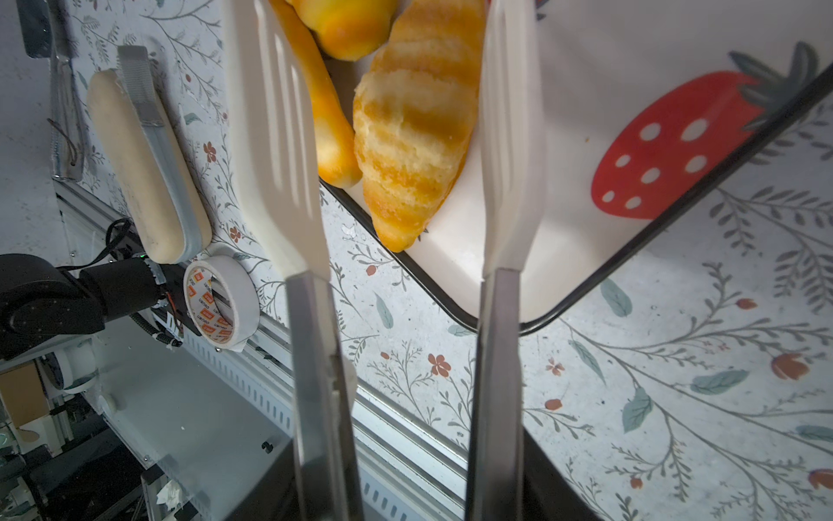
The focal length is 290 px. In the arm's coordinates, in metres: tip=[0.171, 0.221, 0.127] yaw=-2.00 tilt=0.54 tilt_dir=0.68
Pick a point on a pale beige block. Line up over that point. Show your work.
Pale beige block: pixel (135, 157)
Going straight down, the gripper lands at: (491, 297)
Offset right in the image ≈ -0.323 m
Offset up in the image ≈ 0.089 m
Image right, in the arm's axes = (cos(yaw), sin(yaw)) = (cos(-2.00), sin(-2.00)) = (-0.416, -0.909)
Image up, in the arm's axes = (-sin(yaw), cos(yaw)) = (0.909, -0.416)
Move = offset right · image right + offset up · image up = -0.323 · (-0.416, -0.909) + 0.089 · (0.909, -0.416) = (0.215, 0.257) m
Target = tip + move = (0.171, 0.221) + (0.215, 0.257) = (0.386, 0.478) m
Distance to move = √(0.215² + 0.257²) = 0.335 m
Already lined up (within 0.02 m)? 0.335 ≥ 0.02, so no
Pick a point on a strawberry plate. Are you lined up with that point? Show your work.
Strawberry plate: pixel (608, 67)
Going straight down, the gripper lands at: (491, 297)
Offset right in the image ≈ 0.049 m
Offset up in the image ≈ 0.118 m
Image right, in the arm's axes = (cos(yaw), sin(yaw)) = (cos(-2.00), sin(-2.00)) = (-0.416, -0.909)
Image up, in the arm's axes = (-sin(yaw), cos(yaw)) = (0.909, -0.416)
Move = offset right · image right + offset up · image up = 0.049 · (-0.416, -0.909) + 0.118 · (0.909, -0.416) = (0.087, -0.094) m
Target = tip + move = (0.171, 0.221) + (0.087, -0.094) = (0.258, 0.127) m
Distance to move = √(0.087² + (-0.094)²) = 0.128 m
Lined up (within 0.02 m)? 0.128 ≥ 0.02, so no
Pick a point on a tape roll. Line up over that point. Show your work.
Tape roll: pixel (220, 306)
Going straight down, the gripper lands at: (491, 297)
Offset right in the image ≈ -0.312 m
Offset up in the image ≈ -0.067 m
Image right, in the arm's axes = (cos(yaw), sin(yaw)) = (cos(-2.00), sin(-2.00)) = (-0.416, -0.909)
Image up, in the arm's axes = (-sin(yaw), cos(yaw)) = (0.909, -0.416)
Move = offset right · image right + offset up · image up = -0.312 · (-0.416, -0.909) + (-0.067) · (0.909, -0.416) = (0.069, 0.311) m
Target = tip + move = (0.171, 0.221) + (0.069, 0.311) = (0.240, 0.532) m
Distance to move = √(0.069² + 0.311²) = 0.319 m
Already lined up (within 0.02 m)? 0.319 ≥ 0.02, so no
